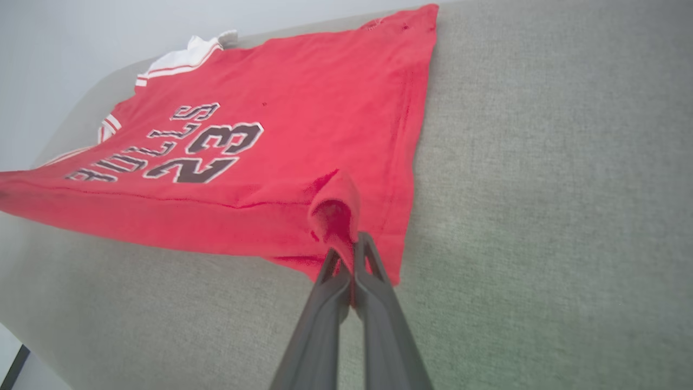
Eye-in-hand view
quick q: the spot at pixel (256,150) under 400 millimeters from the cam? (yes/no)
yes
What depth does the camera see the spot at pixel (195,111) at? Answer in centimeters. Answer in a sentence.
The spot at pixel (195,111) has a depth from the camera of 29.5 centimeters.
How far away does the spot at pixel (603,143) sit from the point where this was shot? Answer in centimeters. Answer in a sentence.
The estimated depth of the spot at pixel (603,143) from the camera is 16.6 centimeters.
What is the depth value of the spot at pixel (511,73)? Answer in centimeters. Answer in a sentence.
From the lens, the spot at pixel (511,73) is about 21.4 centimeters away.
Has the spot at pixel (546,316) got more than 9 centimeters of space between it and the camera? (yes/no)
yes
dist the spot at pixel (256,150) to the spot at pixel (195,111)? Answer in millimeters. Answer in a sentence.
The 3D distance between the spot at pixel (256,150) and the spot at pixel (195,111) comes to 134 millimeters.
